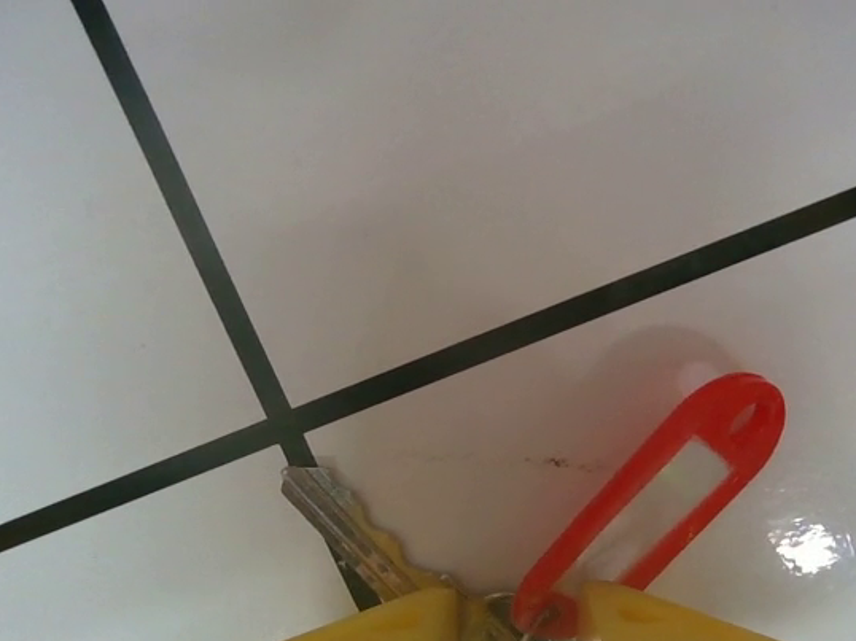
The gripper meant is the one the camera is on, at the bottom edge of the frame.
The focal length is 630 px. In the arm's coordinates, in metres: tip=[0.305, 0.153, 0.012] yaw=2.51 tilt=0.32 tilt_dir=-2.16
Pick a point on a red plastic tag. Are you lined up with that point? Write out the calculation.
Red plastic tag: at (654, 498)
Spot straight below the gripper: (518, 605)
Gap right in the image ≈ 0.021 m
Gap up in the image ≈ 0.017 m
Image right, in the arm's axes = (cos(yaw), sin(yaw)) = (cos(2.51), sin(2.51)) = (-0.807, 0.590)
Image up, in the arm's axes = (-sin(yaw), cos(yaw)) = (-0.590, -0.807)
Move = gap right * image right + gap up * image up = 0.021 * (-0.807, 0.590) + 0.017 * (-0.590, -0.807) = (-0.027, -0.001) m
New position = tip + move = (0.305, 0.153) + (-0.027, -0.001) = (0.278, 0.152) m
Distance to move = sqrt((-0.027)^2 + (-0.001)^2) = 0.027 m
Lined up (within 0.02 m)? 0.027 >= 0.02, so no
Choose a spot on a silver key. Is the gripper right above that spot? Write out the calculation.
Silver key: at (347, 539)
Spot straight below the gripper: (518, 605)
Gap right in the image ≈ -0.025 m
Gap up in the image ≈ 0.011 m
Image right, in the arm's axes = (cos(yaw), sin(yaw)) = (cos(2.51), sin(2.51)) = (-0.807, 0.590)
Image up, in the arm's axes = (-sin(yaw), cos(yaw)) = (-0.590, -0.807)
Move = gap right * image right + gap up * image up = -0.025 * (-0.807, 0.590) + 0.011 * (-0.590, -0.807) = (0.014, -0.024) m
New position = tip + move = (0.305, 0.153) + (0.014, -0.024) = (0.319, 0.129) m
Distance to move = sqrt(0.014^2 + (-0.024)^2) = 0.028 m
Lined up (within 0.02 m)? 0.028 >= 0.02, so no
